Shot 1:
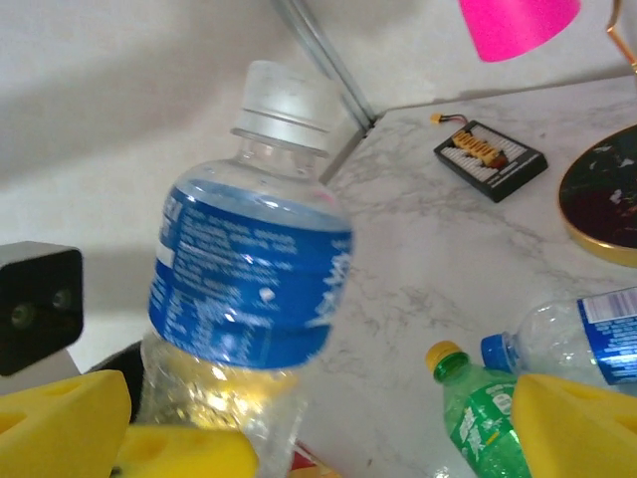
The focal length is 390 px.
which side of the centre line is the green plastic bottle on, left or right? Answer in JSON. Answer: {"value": "right"}
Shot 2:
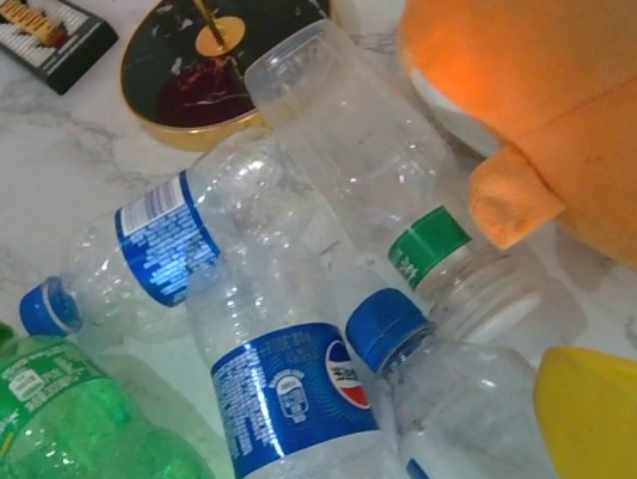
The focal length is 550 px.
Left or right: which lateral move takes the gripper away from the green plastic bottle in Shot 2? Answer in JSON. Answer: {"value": "right"}
